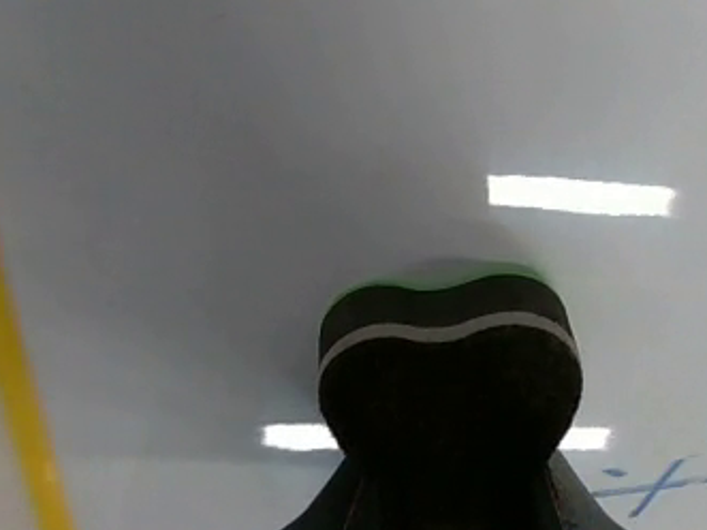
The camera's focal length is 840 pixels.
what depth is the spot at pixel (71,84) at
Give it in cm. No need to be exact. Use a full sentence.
The estimated depth of the spot at pixel (71,84) from the camera is 12 cm.
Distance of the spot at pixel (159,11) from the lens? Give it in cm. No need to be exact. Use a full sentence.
Looking through the camera, the spot at pixel (159,11) is about 12 cm away.
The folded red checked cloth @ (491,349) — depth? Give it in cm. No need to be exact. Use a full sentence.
There isn't a folded red checked cloth in this view.
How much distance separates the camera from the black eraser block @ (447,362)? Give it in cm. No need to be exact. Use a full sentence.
In camera coordinates, the black eraser block @ (447,362) has a depth of 13 cm.
